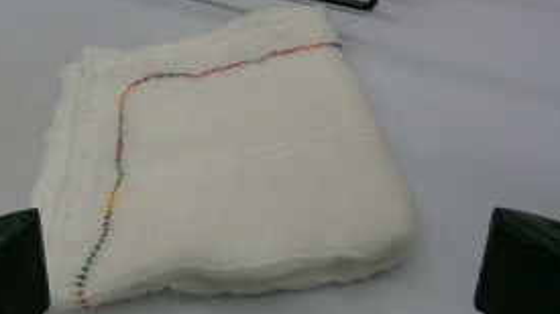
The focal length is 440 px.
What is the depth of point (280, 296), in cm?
14.3
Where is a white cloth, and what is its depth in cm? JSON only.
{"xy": [247, 202], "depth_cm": 17.0}
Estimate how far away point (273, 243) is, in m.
0.15
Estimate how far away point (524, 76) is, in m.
0.18
